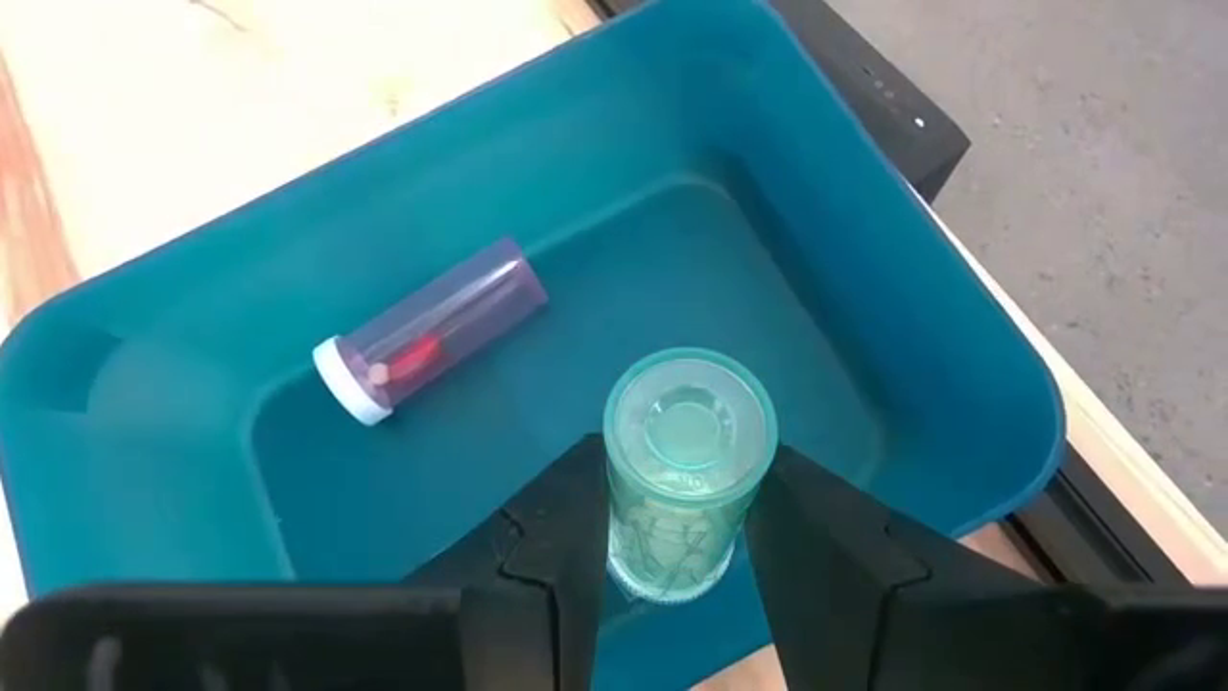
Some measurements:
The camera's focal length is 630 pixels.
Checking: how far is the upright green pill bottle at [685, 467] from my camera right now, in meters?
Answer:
Approximately 0.08 m
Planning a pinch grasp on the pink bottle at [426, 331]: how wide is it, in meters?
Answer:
Approximately 0.02 m
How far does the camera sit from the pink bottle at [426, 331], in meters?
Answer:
Approximately 0.17 m
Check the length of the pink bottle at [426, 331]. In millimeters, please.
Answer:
Approximately 63 mm
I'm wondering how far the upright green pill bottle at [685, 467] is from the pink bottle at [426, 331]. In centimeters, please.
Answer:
Approximately 12 cm
